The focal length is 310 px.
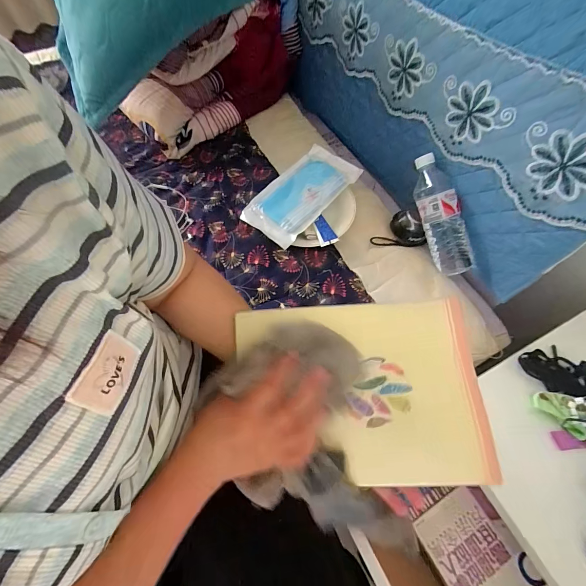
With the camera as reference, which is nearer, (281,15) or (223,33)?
(223,33)

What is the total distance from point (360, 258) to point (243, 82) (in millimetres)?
599

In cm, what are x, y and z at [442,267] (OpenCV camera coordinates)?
(28.8, -5.0, 59.0)

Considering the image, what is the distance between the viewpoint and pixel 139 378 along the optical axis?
20.3 centimetres

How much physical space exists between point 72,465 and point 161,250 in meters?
0.165

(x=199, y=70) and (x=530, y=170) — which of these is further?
(x=199, y=70)

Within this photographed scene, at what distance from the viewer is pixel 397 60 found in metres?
0.564

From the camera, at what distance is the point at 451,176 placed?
0.553 m

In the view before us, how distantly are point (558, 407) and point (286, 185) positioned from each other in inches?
23.04

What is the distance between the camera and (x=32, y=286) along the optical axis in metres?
0.152

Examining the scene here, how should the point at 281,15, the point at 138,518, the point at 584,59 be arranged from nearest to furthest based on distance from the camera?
the point at 138,518 < the point at 584,59 < the point at 281,15

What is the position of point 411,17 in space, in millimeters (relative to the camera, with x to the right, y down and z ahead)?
(199, -463, 513)

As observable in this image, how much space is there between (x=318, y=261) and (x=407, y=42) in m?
0.408

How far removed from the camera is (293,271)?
23.64 inches

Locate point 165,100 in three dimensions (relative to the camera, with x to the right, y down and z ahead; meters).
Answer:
(-0.298, -0.451, 0.715)

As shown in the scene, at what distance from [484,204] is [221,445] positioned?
1.795 ft

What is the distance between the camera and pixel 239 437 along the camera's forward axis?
0.271 metres

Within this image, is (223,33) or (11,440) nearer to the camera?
(11,440)

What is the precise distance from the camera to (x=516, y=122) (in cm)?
43.6

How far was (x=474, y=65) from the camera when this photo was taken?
0.461 meters

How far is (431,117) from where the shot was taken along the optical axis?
0.545m

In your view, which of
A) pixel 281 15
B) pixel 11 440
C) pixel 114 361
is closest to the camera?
pixel 11 440

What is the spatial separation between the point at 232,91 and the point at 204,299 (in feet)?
2.425
